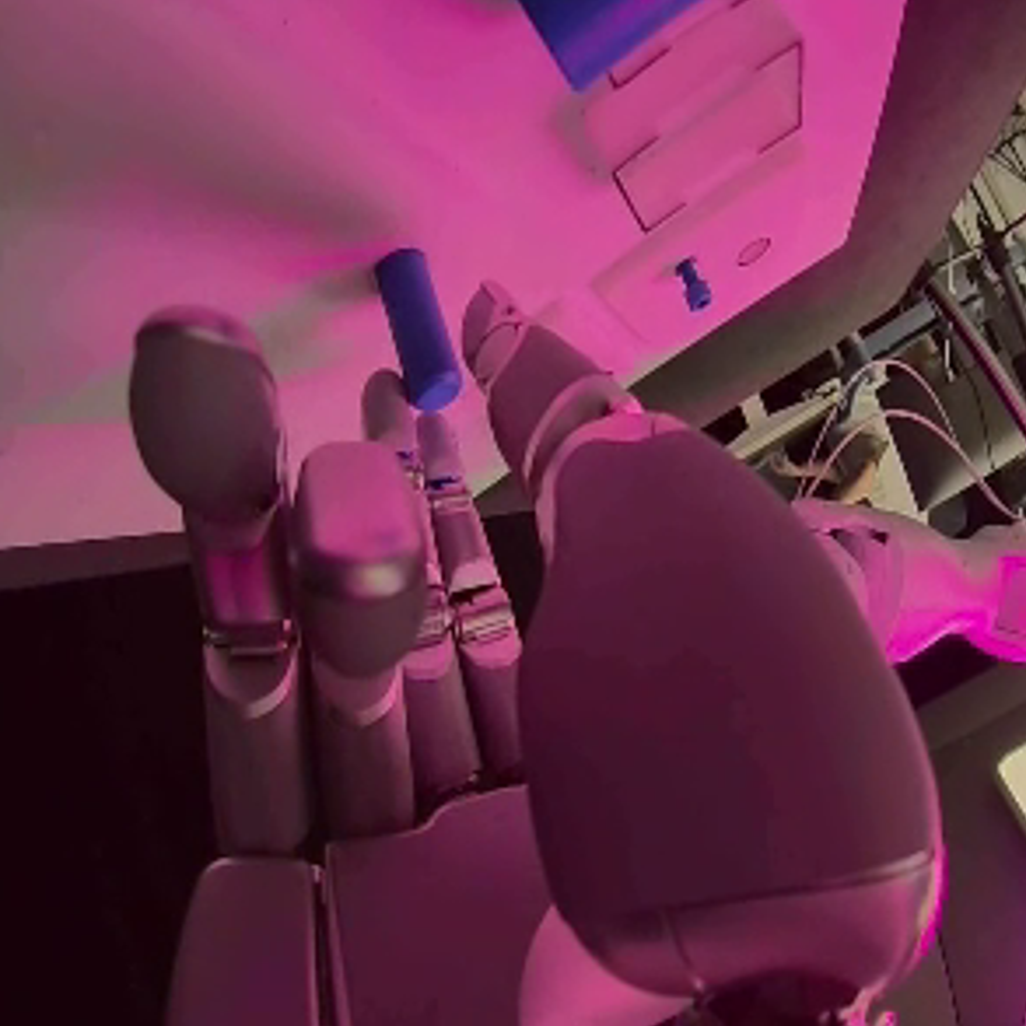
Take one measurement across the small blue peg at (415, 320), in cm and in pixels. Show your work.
Real size ≈ 4.5 cm
Edges: (397, 250), (440, 412)
Apparent size = √((440 − 397)² + (412 − 250)²) = 168 px
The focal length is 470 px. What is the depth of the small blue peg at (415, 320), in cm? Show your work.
Depth = focal length × real size / apparent size = 470 × 4.5 / 168 = 12.6 cm
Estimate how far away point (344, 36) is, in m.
0.076
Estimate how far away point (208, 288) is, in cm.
10.8
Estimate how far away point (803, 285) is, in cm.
35.3
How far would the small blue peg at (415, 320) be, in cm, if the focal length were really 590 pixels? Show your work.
Depth = focal length × real size / apparent size = 590 × 4.5 / 168 = 15.8 cm
